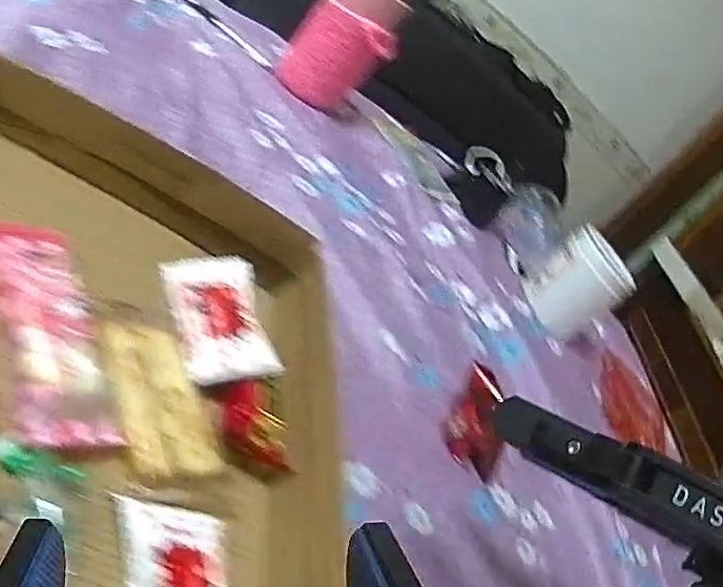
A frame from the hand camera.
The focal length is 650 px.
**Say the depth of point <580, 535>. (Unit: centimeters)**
44.2 centimeters

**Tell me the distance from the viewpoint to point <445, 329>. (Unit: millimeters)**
481 millimeters

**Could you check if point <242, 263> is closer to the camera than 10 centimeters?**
Nope

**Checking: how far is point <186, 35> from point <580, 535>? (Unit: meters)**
0.537 meters

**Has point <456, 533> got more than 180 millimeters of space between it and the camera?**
Yep

